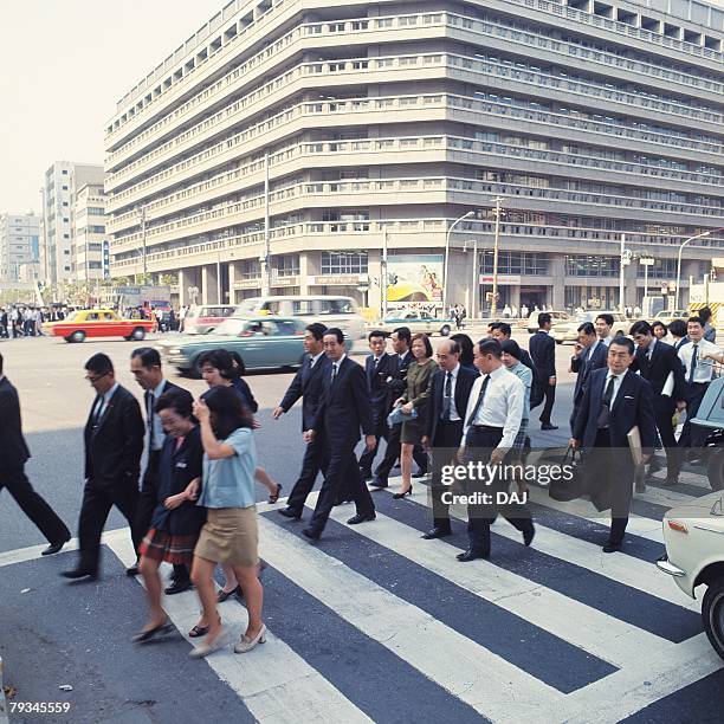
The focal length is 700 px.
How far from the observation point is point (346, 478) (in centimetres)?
681

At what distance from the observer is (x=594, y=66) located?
6475 centimetres

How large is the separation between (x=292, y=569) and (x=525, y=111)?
6107 centimetres

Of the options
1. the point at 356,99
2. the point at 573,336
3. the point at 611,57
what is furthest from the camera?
the point at 611,57

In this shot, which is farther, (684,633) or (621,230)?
(621,230)

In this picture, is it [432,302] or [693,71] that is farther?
[693,71]

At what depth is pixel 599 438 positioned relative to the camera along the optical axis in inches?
252

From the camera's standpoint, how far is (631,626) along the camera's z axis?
4680 millimetres

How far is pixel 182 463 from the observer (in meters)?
4.33

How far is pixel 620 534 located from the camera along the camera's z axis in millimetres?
6148

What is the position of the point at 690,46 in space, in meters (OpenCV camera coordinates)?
(34.14, -32.79, 72.50)

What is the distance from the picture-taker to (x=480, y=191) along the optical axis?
57.9 meters

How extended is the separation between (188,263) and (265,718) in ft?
255

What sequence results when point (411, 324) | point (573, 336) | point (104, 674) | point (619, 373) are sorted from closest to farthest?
point (104, 674)
point (619, 373)
point (573, 336)
point (411, 324)

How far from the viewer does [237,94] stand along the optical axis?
67.6 m

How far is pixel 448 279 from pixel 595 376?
51776 mm

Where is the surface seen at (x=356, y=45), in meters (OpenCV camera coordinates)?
(-0.43, -25.35, 55.84)

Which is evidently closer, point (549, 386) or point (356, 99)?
point (549, 386)

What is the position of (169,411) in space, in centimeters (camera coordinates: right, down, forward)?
(-118, 30, 427)

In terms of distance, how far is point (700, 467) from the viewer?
355 inches

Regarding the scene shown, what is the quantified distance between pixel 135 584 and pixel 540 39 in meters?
65.6

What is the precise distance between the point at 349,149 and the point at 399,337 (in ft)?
166

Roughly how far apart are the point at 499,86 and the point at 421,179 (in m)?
11.1
